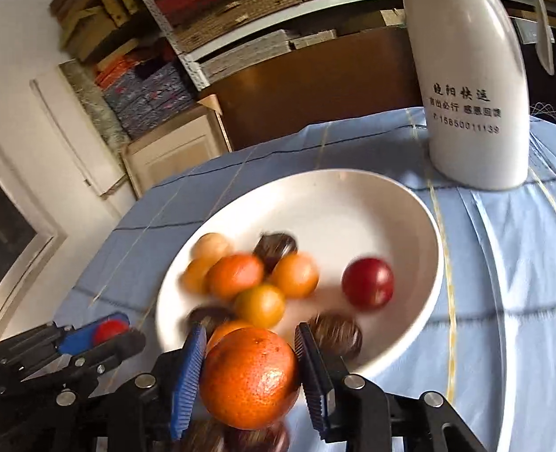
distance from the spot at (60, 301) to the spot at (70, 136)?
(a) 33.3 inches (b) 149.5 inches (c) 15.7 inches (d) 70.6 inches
(a) 33.3 inches
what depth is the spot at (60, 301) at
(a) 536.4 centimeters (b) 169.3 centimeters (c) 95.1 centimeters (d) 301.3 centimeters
(c) 95.1 centimeters
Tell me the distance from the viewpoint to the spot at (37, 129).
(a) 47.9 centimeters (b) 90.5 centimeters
(b) 90.5 centimeters
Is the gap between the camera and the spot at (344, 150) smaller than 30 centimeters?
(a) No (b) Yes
(a) No
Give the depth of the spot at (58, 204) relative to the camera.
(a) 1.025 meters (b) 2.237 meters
(a) 1.025 meters
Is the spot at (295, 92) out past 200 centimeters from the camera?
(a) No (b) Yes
(a) No
